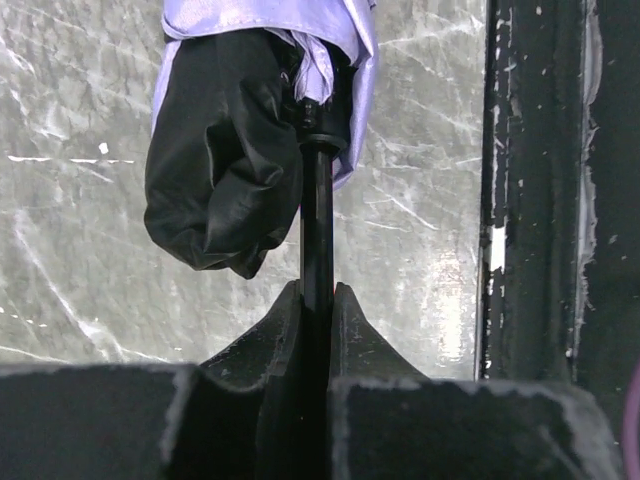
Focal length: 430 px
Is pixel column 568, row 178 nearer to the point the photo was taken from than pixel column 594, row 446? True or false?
False

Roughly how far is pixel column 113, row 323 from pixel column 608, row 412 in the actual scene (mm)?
About 349 mm

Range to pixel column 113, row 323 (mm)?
About 296 mm

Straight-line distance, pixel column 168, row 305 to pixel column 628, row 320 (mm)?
About 318 mm

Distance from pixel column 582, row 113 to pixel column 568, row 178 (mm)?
About 45 mm

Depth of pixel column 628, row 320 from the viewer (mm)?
About 289 mm

